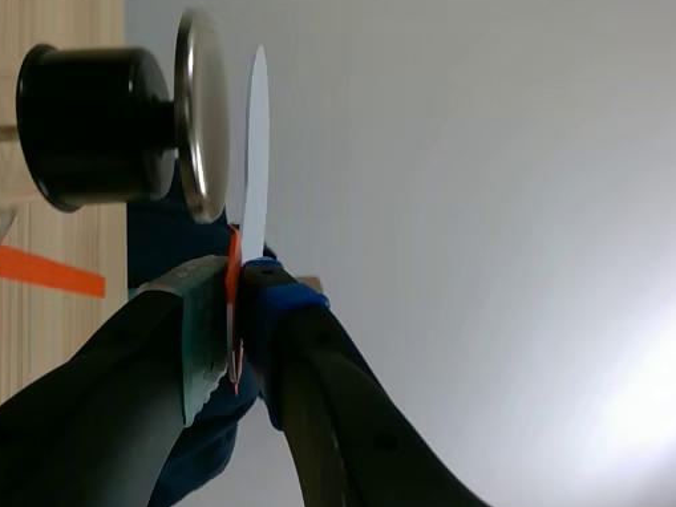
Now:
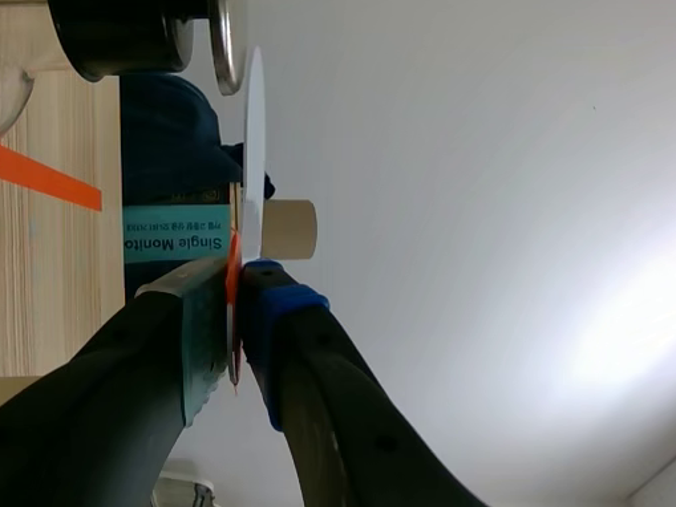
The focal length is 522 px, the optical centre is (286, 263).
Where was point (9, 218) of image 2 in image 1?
[7, 315]
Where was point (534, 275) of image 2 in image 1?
[552, 341]
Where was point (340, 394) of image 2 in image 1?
on the gripper
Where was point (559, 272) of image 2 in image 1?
[578, 338]
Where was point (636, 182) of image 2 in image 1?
[649, 245]
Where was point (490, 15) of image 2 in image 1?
[488, 90]
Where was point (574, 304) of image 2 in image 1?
[597, 370]
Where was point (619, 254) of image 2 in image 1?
[639, 317]
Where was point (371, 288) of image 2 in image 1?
[385, 359]
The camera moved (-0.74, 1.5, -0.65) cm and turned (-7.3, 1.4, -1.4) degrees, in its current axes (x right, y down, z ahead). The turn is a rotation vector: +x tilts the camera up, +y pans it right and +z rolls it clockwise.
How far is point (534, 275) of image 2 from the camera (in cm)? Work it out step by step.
Same point in image 1: (552, 341)
Lens distortion: small
With the camera's turn undone = (552, 341) rotated by (7.3, -1.4, 1.4) degrees = (532, 280)
Shift in y = 280 - 275 = 5 px, too small to triangulate
Depth by eye ≈ 131.3 cm
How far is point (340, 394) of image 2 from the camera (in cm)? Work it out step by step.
Same point in image 1: it moves with the camera, so can't triangulate
Depth by eye ≈ 7.3 cm
